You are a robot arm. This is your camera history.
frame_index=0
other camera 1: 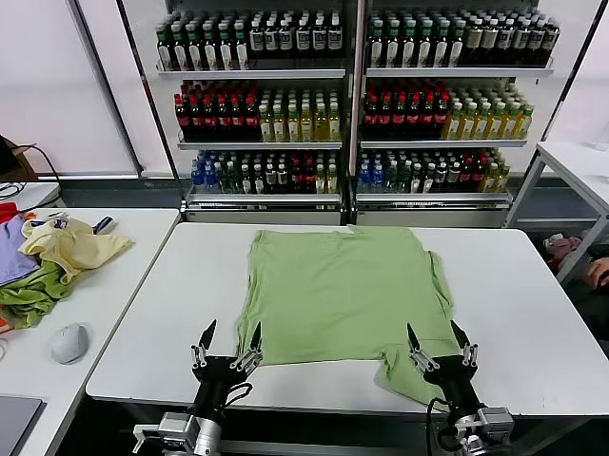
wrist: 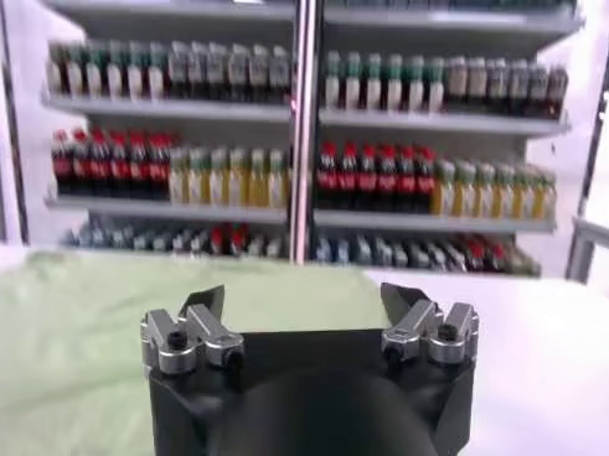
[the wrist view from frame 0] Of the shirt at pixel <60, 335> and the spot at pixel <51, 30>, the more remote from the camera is the spot at pixel <51, 30>.
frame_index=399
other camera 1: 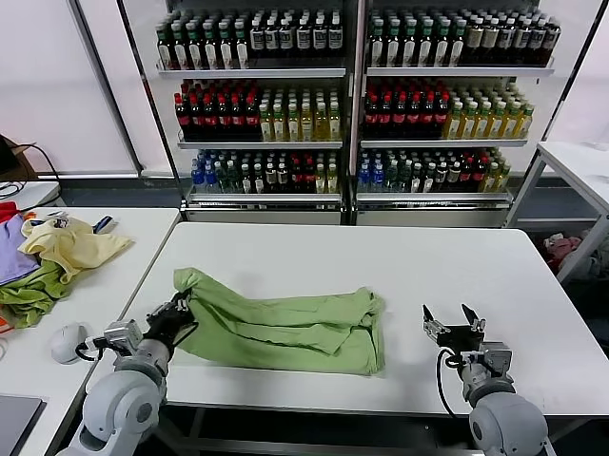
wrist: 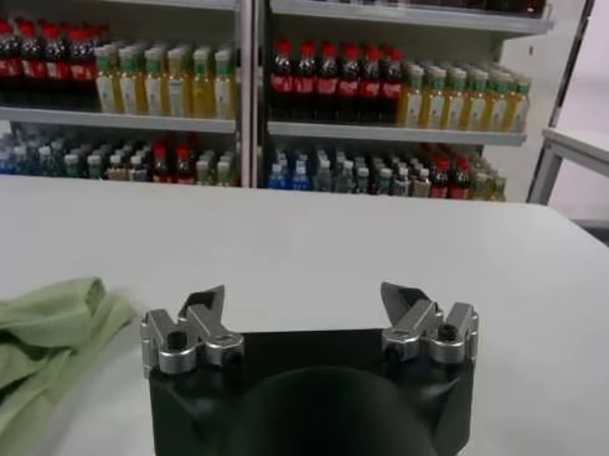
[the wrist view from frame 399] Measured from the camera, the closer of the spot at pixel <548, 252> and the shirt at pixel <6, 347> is the shirt at pixel <6, 347>.
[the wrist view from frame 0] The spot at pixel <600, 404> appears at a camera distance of 285mm.
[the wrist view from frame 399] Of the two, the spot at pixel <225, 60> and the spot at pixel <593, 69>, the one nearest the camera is the spot at pixel <225, 60>.
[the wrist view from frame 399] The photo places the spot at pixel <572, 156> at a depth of 1134mm.
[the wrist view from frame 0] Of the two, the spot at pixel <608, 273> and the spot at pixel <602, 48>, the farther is the spot at pixel <608, 273>.
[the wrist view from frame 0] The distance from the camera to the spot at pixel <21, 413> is 244mm.
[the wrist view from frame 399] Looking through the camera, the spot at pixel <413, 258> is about 432mm away.
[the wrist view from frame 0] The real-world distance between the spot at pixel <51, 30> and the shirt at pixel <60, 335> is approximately 1644mm.
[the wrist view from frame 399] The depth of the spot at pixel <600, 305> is 372mm.
